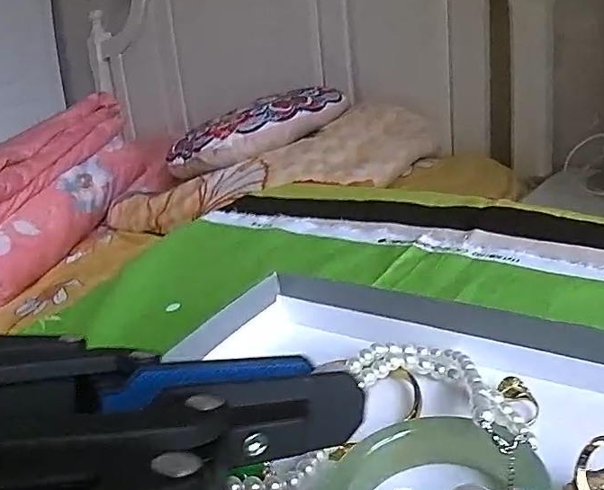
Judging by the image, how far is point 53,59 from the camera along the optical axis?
212.7 centimetres

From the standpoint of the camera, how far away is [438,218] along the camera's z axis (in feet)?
1.375

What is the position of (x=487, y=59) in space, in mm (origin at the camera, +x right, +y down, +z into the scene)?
(326, -368, 989)

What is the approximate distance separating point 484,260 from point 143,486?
12.12 inches

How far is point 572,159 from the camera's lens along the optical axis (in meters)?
0.942

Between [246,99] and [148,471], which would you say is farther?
[246,99]

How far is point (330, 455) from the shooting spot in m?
0.195

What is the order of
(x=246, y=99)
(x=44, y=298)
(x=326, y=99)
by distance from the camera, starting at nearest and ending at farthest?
(x=44, y=298)
(x=326, y=99)
(x=246, y=99)

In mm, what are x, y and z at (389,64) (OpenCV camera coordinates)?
(162, -387, 1133)

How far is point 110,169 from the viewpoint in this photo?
1.212m

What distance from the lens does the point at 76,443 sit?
2.97 inches

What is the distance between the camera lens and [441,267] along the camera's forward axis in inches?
13.49

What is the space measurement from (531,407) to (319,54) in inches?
45.46

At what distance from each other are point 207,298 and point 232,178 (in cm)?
61.7

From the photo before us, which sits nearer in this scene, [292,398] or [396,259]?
[292,398]

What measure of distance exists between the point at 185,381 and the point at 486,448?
0.352ft

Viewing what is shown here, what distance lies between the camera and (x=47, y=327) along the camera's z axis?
397 millimetres

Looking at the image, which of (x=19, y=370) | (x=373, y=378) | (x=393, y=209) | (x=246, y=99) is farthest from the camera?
(x=246, y=99)

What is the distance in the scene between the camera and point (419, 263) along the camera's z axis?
354 millimetres

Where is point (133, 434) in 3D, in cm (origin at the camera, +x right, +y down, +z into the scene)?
(-2.8, 2.8, 8.2)

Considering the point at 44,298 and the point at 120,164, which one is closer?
the point at 44,298

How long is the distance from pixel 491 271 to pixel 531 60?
754mm

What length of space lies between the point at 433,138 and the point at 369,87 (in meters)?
0.194
